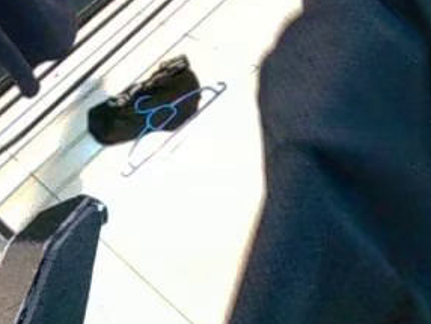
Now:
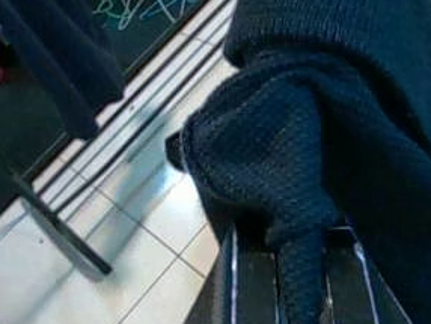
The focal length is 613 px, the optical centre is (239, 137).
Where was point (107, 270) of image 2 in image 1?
hidden
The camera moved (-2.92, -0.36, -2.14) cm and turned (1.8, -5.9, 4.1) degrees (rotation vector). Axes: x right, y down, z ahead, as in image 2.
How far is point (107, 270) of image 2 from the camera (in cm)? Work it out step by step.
In image 1: hidden, so can't triangulate
Depth by eye ≈ 127.6 cm
